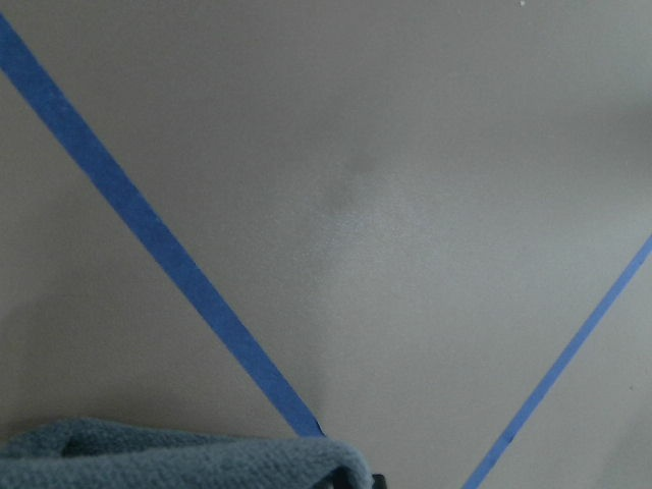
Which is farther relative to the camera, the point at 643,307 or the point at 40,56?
the point at 643,307

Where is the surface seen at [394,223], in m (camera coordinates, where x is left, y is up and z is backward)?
(-0.032, 0.011, -0.219)

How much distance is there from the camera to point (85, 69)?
15.4 cm

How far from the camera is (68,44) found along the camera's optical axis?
151 mm

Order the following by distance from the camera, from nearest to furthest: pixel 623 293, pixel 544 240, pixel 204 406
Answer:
pixel 204 406 < pixel 544 240 < pixel 623 293

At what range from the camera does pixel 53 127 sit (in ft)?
0.49

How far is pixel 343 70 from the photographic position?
0.655 feet

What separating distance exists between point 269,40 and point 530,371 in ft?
0.74

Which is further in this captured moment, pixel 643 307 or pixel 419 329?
pixel 643 307

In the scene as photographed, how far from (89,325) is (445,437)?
0.591 ft

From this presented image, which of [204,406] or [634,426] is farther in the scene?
[634,426]

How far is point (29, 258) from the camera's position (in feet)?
0.49

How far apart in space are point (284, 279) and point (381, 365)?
6.6cm

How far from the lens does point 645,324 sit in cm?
33.0

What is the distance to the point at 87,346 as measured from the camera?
16.0cm

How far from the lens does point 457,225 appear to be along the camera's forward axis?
0.779 ft

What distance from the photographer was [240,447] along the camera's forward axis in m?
0.15

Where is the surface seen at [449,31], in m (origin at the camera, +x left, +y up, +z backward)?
(-0.059, 0.103, -0.226)

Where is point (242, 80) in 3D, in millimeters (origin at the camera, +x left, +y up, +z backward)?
(31, 63, -179)

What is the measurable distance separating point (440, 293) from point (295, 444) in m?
0.11

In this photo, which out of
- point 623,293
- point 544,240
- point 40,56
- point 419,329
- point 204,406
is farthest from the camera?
point 623,293

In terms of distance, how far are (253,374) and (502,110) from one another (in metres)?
0.18

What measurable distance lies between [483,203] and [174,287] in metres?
0.16
